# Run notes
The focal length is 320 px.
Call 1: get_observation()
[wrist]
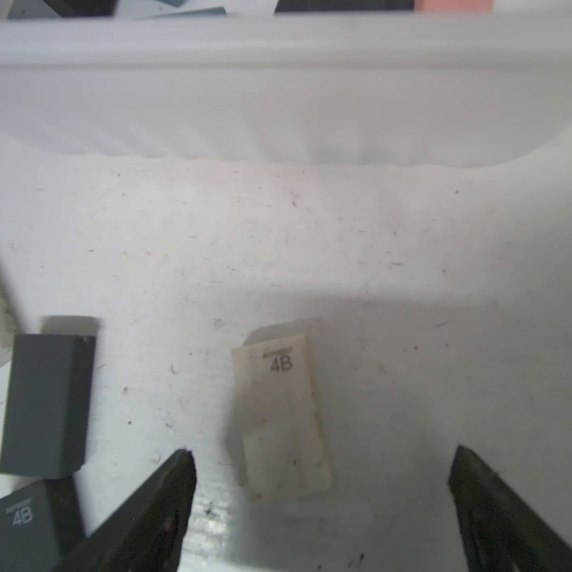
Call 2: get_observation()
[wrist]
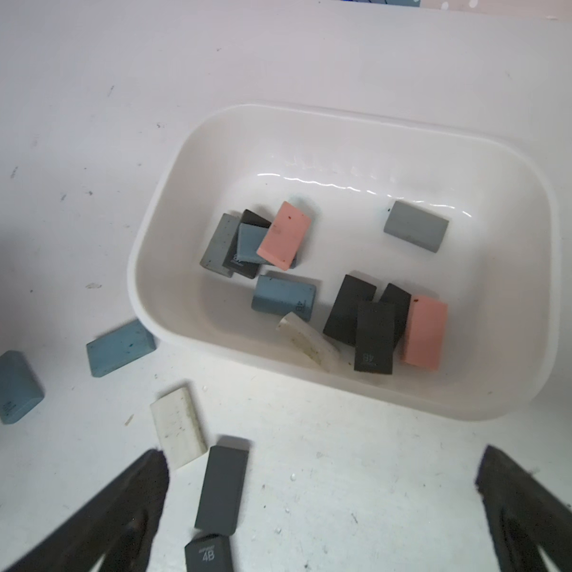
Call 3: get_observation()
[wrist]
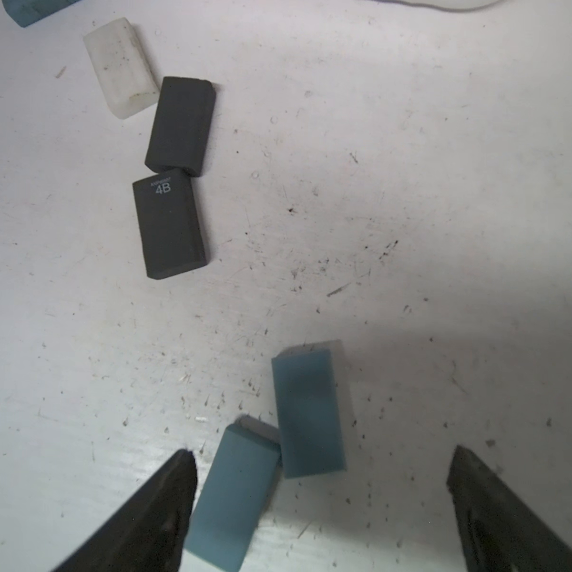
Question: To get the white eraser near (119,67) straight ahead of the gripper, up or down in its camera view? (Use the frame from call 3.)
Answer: up

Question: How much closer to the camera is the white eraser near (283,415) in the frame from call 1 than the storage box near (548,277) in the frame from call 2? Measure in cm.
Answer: 7.8 cm

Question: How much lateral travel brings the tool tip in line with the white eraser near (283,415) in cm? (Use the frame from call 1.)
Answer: left 1.2 cm

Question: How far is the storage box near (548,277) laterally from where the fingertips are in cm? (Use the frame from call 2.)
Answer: right 12.6 cm

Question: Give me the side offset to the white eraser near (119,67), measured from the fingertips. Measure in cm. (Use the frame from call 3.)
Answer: left 10.4 cm

